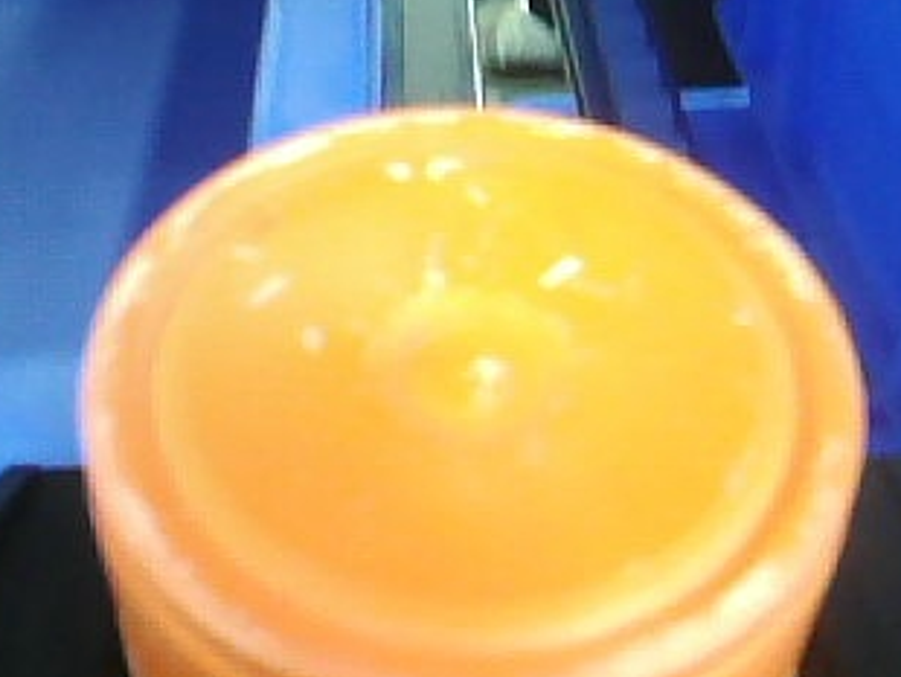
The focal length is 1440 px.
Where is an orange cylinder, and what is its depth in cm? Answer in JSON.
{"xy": [475, 387], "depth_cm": 8.5}
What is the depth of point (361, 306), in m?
0.09
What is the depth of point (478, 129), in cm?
10.2
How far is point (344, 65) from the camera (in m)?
0.23
